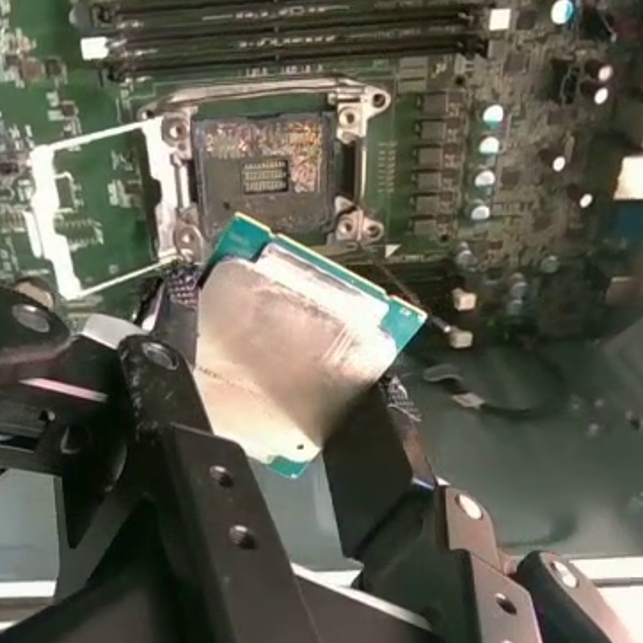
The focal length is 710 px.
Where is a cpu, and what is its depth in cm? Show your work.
Pixel: (295, 345)
Edge pixels: (197, 306), (357, 395)
Span in pixels = √((357 - 197)² + (395 - 306)²) = 183 px
Real span ≈ 3.9 cm
Depth = focal length × real span / span in pixels = 710 × 3.9 / 183 = 15.1 cm
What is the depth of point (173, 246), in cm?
31.3
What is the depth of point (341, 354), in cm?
14.5
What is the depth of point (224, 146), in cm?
29.0
